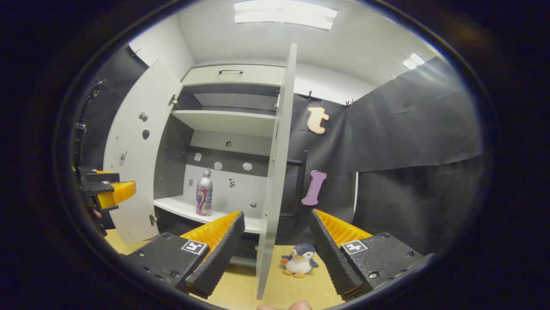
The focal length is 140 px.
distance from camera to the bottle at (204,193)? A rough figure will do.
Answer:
0.41 m
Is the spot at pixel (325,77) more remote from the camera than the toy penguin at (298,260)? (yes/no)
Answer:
yes
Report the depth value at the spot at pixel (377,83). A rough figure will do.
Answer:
1.55 m
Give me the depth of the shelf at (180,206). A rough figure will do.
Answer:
0.41 m
